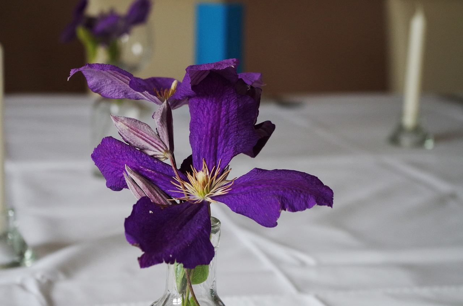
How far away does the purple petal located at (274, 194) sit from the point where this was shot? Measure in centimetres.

39.1 centimetres.

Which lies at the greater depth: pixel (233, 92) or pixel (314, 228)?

Pixel (314, 228).

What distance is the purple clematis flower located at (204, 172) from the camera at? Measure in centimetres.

40.2 centimetres.

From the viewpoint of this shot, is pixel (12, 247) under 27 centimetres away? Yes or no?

No.

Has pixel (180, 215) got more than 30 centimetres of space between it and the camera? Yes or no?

Yes.

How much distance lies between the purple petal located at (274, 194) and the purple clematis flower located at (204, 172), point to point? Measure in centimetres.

3.9 centimetres.

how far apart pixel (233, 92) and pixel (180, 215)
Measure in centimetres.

6.9 centimetres.

